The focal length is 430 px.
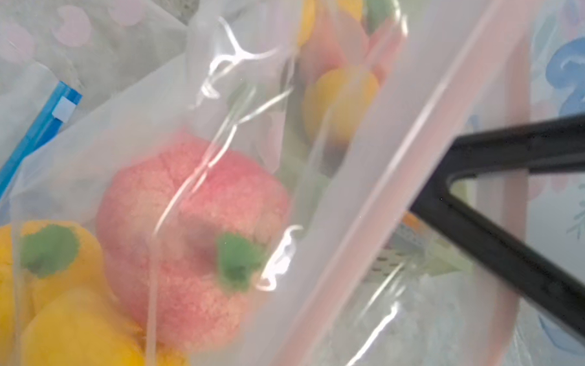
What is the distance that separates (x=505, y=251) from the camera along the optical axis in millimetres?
127

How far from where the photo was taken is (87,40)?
286 millimetres

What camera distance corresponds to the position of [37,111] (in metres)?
0.237

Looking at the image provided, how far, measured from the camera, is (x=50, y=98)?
242mm

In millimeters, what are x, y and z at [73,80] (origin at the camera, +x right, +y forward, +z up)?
(-142, 265, 64)

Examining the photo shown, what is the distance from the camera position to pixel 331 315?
0.084 m

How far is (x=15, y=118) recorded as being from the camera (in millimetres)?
226

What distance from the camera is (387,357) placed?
15.89 inches

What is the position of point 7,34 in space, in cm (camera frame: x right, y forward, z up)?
(-17.4, 24.2, 8.8)

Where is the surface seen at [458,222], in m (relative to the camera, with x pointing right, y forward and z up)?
(0.041, 0.132, -0.011)

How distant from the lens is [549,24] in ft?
2.428

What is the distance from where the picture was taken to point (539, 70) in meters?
0.740
